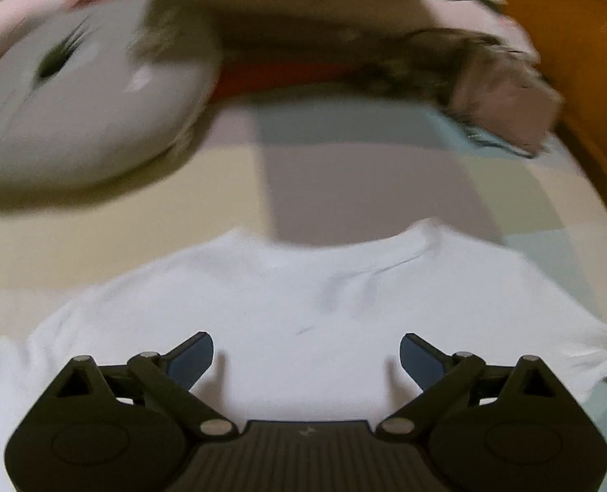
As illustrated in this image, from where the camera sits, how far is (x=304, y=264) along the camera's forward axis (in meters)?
0.205

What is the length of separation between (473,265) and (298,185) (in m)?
0.158

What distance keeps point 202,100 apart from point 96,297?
19.8 cm

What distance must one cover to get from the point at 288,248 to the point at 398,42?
0.420 metres

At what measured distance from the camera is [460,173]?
0.312 meters

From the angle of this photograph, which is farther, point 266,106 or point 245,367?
point 266,106

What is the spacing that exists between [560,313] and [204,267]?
0.321 meters

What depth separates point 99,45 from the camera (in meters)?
0.216

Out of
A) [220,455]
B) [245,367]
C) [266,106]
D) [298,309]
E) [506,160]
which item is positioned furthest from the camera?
[506,160]

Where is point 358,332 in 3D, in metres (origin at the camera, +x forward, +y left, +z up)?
(0.183, -0.034, -0.053)

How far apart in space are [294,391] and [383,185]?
192mm

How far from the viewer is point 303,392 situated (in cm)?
15.9

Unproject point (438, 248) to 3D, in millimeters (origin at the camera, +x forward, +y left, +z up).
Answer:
(226, -105, -1)

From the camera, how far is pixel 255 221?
22.2cm

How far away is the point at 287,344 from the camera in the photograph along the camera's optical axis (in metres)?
0.173

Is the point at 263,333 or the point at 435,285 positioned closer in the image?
the point at 263,333

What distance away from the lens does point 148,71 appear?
0.217m

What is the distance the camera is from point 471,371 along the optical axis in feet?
0.259

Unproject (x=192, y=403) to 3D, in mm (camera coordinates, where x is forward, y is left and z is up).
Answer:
(67, 28, -39)

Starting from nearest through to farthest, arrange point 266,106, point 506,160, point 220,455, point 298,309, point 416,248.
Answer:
point 220,455, point 298,309, point 416,248, point 266,106, point 506,160

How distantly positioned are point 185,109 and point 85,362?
0.226 meters

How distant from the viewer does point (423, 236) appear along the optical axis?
9.10 inches

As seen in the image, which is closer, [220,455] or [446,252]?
[220,455]
